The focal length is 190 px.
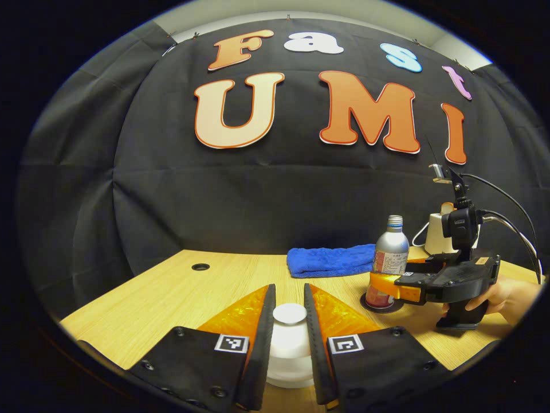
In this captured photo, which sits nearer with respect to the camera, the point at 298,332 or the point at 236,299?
the point at 298,332

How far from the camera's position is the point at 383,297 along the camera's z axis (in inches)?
9.79

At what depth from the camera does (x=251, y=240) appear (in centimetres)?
62.8

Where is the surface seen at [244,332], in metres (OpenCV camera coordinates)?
(-0.018, 0.076, 0.076)

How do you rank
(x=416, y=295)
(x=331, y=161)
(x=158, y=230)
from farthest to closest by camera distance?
(x=158, y=230) > (x=331, y=161) > (x=416, y=295)

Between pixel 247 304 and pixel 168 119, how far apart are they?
0.72m

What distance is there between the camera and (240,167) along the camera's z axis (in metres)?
0.56

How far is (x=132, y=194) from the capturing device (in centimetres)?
53.6

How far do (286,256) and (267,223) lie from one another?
0.15 meters

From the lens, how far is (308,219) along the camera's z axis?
57.9 cm

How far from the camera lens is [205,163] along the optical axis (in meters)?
0.56

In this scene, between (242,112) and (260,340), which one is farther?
(242,112)

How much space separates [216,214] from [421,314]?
65.6 centimetres

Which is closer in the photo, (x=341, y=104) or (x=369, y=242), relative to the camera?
(x=341, y=104)

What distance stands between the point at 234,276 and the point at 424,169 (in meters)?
0.72

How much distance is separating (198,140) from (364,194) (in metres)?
0.58

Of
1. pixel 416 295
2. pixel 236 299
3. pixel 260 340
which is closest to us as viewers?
pixel 260 340

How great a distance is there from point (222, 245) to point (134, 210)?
385 millimetres

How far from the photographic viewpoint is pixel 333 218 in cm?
56.5

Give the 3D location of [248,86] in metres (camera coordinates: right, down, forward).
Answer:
(-0.097, -0.470, 0.506)

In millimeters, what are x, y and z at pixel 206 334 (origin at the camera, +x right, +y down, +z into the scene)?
(-35, 71, 65)

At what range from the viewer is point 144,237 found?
0.58 meters

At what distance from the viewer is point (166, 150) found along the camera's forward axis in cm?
54.5
